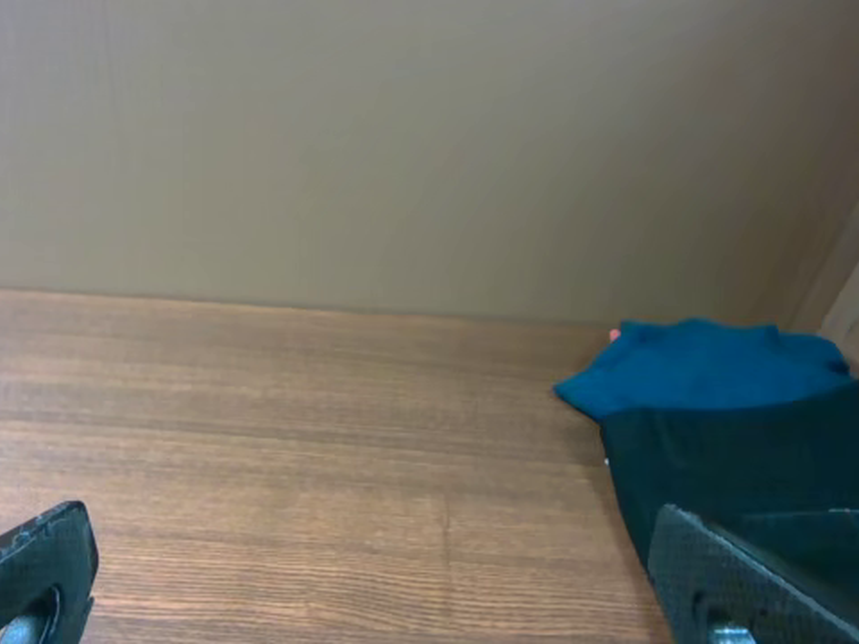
> If x were measured rightward from the left edge, which of the black garment @ 824,473 and the image centre would have the higher x, the object or the centre?
The object
> If this photo were printed on thin paper and viewed from the printed side, on which side would the dark fabric @ 697,364 be: right or left?
Right
